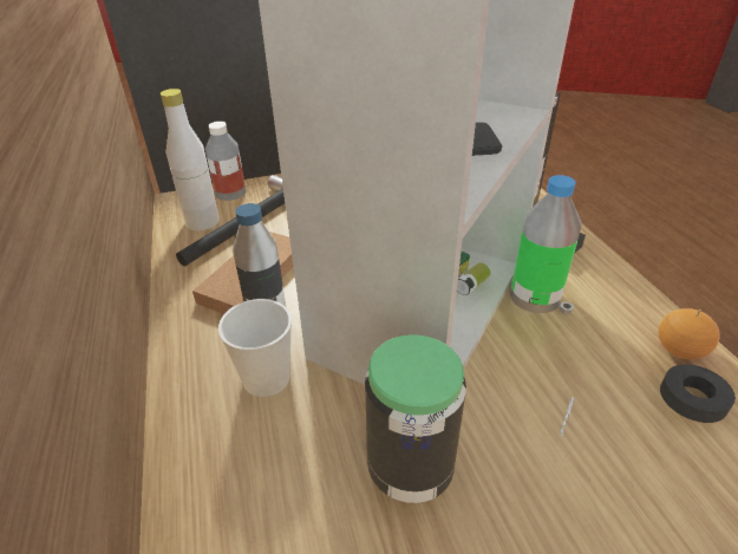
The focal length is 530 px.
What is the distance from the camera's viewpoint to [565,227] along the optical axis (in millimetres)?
658

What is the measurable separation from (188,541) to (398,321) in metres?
0.29

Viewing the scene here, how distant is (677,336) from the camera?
2.119 ft

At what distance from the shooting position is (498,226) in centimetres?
78.1

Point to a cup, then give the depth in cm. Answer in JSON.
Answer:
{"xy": [255, 331], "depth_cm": 64.4}

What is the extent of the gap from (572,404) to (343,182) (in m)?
0.36

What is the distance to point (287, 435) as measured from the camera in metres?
0.59

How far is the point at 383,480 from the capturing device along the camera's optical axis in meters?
0.52

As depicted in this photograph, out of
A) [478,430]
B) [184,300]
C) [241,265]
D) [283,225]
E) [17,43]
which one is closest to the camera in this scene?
[17,43]

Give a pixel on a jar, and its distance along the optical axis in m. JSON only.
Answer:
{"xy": [413, 416], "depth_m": 0.444}

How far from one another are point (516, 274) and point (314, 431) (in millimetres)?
343

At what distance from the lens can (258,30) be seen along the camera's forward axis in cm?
110.8

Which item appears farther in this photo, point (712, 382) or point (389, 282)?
point (712, 382)

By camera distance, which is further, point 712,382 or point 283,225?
point 283,225

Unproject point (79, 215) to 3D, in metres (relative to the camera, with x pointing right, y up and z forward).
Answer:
(-0.283, 0.060, 0.505)

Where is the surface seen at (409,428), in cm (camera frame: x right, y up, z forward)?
(3.3, -12.6, 44.8)

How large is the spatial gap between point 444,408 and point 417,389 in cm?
2.7

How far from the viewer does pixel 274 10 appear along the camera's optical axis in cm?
41.6

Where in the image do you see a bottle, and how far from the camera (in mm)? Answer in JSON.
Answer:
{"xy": [547, 248], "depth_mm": 674}

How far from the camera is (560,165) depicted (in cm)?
235.6
